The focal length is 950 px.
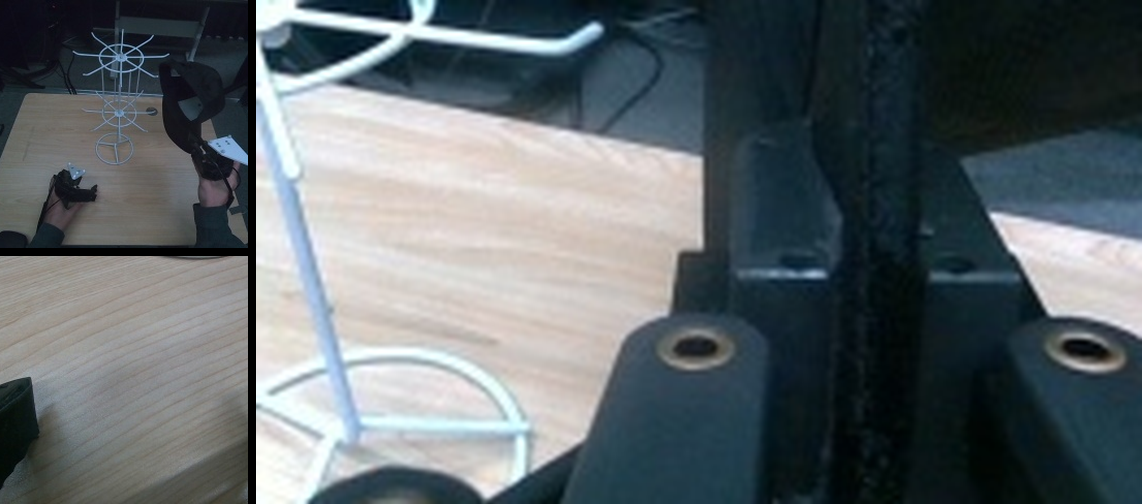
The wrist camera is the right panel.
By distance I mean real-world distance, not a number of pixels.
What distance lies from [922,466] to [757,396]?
24 mm

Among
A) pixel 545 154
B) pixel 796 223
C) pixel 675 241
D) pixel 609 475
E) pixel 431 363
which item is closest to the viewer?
pixel 609 475

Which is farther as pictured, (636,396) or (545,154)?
(545,154)

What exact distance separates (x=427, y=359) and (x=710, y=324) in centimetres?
38.2

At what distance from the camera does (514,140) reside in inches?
23.39

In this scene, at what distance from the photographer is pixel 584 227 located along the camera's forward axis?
524 mm

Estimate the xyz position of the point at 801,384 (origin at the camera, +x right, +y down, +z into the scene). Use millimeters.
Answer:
(9, 11, 82)

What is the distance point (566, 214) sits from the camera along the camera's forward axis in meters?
0.533

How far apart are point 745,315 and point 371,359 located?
388 mm

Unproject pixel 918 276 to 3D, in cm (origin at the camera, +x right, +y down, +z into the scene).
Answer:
(1.8, 0.2, 7.7)

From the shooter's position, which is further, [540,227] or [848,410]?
[540,227]

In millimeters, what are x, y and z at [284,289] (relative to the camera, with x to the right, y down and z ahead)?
(-203, 17, 477)

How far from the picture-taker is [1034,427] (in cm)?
6.8

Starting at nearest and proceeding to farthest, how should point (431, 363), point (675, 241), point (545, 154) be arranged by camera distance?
point (431, 363) → point (675, 241) → point (545, 154)

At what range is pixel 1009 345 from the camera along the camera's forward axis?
0.245ft

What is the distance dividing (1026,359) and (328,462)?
0.341 m

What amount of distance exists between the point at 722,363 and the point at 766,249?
1.4 cm

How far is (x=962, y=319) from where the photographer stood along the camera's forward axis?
0.257 feet

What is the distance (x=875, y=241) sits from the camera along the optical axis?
75 millimetres

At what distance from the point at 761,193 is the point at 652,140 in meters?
1.692

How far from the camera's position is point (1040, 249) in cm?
51.6

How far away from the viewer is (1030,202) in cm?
162.4

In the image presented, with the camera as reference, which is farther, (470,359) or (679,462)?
(470,359)
